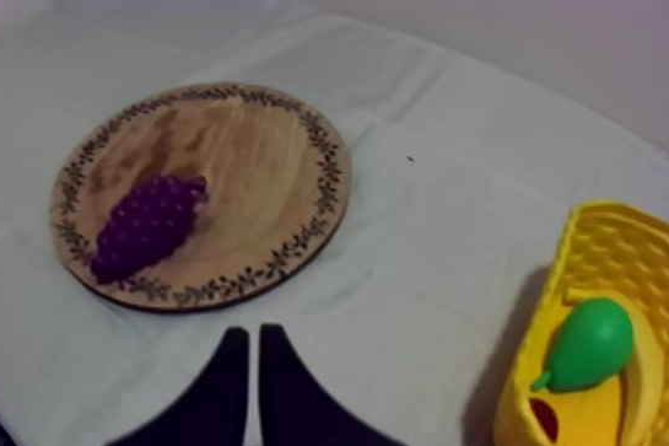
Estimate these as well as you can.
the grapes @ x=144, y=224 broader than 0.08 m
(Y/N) N
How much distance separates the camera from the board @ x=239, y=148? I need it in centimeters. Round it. About 50 cm from the camera.
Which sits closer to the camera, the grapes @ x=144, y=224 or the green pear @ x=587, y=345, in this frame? The green pear is in front.
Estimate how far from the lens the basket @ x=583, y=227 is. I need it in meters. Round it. Depth: 0.31 m.
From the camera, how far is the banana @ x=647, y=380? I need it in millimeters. The banana @ x=647, y=380 sits about 284 mm away.
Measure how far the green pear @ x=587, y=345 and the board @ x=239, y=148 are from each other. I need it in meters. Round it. They're about 0.38 m apart.
